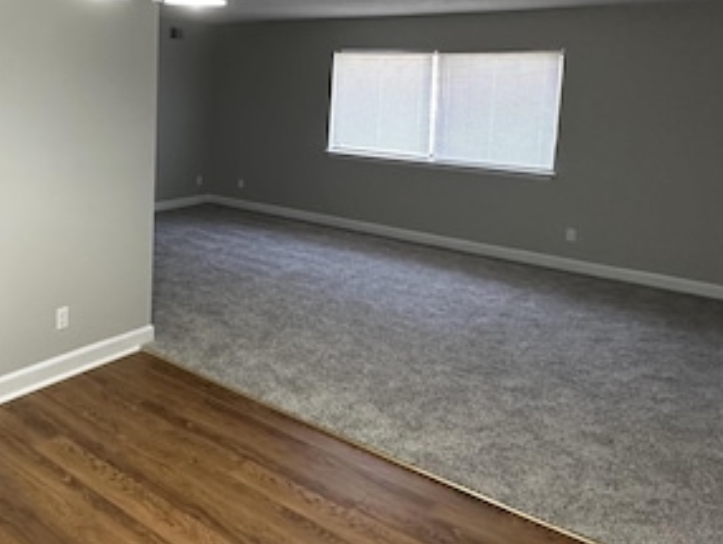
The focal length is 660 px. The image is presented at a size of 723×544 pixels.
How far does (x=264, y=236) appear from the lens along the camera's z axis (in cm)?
692

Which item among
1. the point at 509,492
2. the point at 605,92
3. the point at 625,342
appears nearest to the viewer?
the point at 509,492

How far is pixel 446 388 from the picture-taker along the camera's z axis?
3949 mm

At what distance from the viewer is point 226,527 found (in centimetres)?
257

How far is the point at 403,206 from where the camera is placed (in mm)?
7297

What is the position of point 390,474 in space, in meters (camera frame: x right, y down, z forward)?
(0.07, 0.83, 3.09)

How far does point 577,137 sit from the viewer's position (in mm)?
6422

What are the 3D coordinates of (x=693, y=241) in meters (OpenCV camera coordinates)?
(2.56, -0.33, 6.17)

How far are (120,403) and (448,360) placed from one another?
6.51ft

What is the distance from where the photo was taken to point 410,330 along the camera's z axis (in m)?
4.74

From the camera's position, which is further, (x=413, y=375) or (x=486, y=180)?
(x=486, y=180)

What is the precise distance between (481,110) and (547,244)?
1.41 metres

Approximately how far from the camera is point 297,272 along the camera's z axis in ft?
19.1

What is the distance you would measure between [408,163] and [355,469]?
4.57 m

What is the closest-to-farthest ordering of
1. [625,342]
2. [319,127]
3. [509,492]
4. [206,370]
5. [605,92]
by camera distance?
[509,492] → [206,370] → [625,342] → [605,92] → [319,127]

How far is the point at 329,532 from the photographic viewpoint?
266 centimetres

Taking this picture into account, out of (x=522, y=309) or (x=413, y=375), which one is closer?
(x=413, y=375)

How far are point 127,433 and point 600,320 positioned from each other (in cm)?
357

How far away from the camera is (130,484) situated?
2703mm

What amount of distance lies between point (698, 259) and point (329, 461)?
14.0 feet

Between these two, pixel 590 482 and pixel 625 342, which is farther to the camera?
pixel 625 342

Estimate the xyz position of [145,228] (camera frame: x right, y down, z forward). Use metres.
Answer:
(-1.31, -0.25, 3.80)

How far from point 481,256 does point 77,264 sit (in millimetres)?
4369
